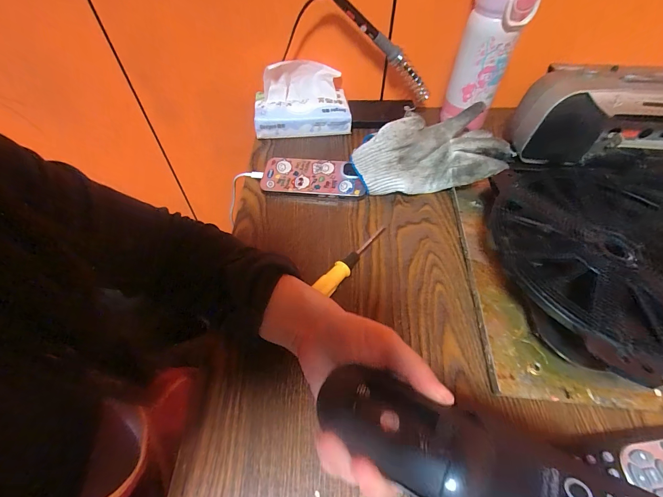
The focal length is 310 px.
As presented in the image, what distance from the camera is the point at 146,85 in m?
0.605

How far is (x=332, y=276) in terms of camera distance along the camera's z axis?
1.085 ft

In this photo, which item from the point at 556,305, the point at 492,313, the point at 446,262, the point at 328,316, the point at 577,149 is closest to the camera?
the point at 328,316

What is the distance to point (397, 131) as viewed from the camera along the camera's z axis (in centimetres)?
39.6

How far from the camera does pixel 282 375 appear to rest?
289 mm

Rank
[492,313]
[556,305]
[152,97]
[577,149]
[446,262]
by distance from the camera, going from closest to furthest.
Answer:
[556,305], [492,313], [446,262], [577,149], [152,97]

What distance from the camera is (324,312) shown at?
0.761ft

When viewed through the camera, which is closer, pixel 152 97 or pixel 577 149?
pixel 577 149

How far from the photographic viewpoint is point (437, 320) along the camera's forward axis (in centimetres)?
32.2

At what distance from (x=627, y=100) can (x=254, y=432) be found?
0.524 metres

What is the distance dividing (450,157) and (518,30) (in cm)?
15.8

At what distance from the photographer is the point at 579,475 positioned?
5.42 inches

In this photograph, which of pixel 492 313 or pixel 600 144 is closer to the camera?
pixel 492 313

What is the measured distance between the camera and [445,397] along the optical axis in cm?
17.1

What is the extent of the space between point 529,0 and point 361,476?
0.468 m

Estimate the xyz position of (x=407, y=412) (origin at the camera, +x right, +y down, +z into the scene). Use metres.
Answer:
(0.042, 0.090, 0.172)

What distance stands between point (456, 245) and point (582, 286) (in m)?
0.125

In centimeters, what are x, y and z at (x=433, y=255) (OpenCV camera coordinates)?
(12.0, 0.9, 36.7)

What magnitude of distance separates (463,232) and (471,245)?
0.064ft

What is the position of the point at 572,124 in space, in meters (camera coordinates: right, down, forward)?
(0.305, -0.157, 0.396)

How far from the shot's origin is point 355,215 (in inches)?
16.10

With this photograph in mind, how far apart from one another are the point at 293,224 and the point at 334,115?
0.650 ft

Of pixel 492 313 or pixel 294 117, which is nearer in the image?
pixel 492 313
